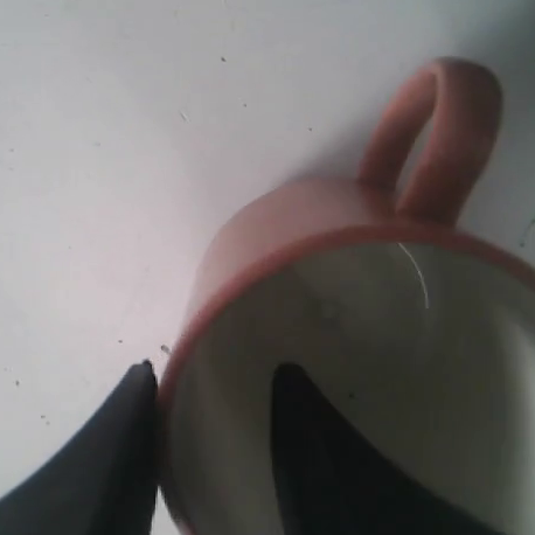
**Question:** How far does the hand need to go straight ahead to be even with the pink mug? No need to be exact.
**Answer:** Approximately 0.05 m

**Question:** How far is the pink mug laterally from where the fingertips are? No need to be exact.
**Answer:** Right 0.07 m

